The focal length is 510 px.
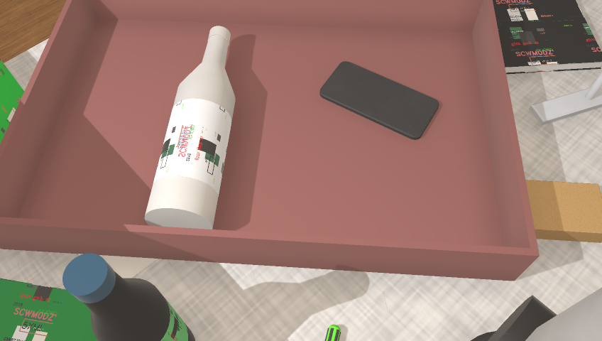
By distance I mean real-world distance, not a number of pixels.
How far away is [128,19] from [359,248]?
0.539 meters

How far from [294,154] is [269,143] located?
0.037 meters

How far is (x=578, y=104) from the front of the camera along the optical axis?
687 mm

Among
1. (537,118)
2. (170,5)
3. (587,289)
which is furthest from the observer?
(170,5)

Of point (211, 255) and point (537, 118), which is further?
point (537, 118)

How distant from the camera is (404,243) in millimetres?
518

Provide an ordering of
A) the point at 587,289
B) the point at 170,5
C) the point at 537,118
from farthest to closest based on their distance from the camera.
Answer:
the point at 170,5, the point at 537,118, the point at 587,289

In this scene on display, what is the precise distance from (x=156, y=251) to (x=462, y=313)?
1.138 feet

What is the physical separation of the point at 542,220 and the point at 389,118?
226 mm

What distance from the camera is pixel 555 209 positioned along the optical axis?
23.19 inches

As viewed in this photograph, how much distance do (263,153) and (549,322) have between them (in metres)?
0.403

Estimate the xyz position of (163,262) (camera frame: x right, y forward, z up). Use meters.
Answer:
(-0.160, 0.592, -0.107)

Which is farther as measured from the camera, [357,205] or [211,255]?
[357,205]

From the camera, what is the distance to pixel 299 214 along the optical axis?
0.618 m

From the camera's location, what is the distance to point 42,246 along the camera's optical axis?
586 millimetres

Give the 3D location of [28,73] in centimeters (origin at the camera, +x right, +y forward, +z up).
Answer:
(-40.4, 75.1, 14.3)

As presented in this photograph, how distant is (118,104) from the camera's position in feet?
2.338

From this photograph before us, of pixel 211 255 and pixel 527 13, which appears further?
pixel 527 13

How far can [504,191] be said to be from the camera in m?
0.597

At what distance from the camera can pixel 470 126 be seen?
68.2 cm

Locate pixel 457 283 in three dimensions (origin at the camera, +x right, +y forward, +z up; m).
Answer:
(0.177, 0.573, -0.127)

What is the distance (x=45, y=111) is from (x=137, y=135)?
0.121 m

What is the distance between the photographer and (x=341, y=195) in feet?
2.070
